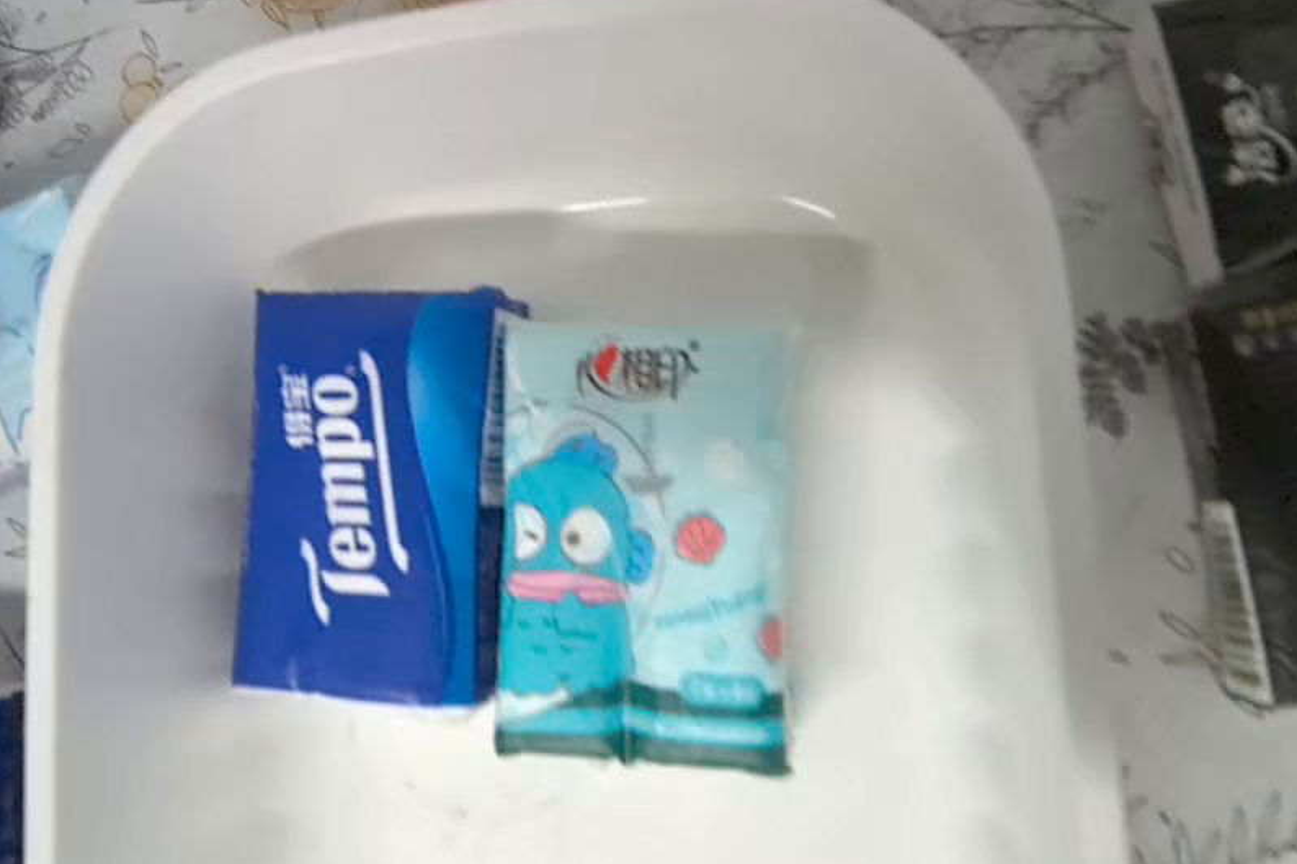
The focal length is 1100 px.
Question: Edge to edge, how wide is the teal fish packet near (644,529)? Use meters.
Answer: 0.048 meters

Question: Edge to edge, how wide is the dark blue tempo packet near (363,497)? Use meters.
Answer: 0.047 meters

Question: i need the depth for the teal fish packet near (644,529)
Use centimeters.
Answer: 18.9 centimeters

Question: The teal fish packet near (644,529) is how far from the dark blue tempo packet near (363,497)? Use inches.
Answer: 2.1 inches

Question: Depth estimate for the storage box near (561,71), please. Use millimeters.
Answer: 186 millimeters

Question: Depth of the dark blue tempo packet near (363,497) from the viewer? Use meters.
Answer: 0.201 meters

